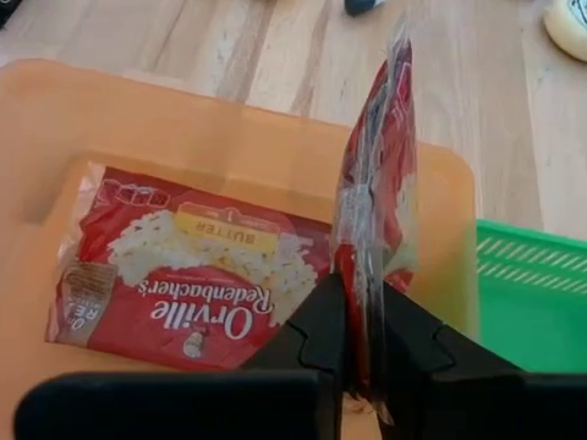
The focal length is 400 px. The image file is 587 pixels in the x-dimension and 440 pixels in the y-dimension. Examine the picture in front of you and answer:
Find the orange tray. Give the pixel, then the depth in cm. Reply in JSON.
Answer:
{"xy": [3, 183], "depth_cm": 21.4}

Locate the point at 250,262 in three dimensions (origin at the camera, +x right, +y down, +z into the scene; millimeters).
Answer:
(-22, 22, 203)

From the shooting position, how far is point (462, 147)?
305mm

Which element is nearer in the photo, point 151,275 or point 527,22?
point 151,275

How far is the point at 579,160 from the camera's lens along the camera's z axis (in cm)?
31.4

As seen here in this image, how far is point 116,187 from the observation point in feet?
0.73

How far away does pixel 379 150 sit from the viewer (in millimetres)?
89

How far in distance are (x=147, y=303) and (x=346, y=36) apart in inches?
10.82

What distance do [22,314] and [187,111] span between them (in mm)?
136

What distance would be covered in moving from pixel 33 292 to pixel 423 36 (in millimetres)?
355

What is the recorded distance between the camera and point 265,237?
213 mm

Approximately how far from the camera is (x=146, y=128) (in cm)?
23.9

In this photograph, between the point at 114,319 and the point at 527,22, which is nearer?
the point at 114,319

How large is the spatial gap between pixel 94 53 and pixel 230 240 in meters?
0.20

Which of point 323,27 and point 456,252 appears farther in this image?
point 323,27

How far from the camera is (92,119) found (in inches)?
9.23

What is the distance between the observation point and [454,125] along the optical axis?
0.31 meters

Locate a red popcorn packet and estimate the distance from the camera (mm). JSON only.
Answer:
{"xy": [380, 183], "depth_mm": 89}

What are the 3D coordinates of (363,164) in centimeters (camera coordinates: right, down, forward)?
(1.6, -1.3, 9.0)
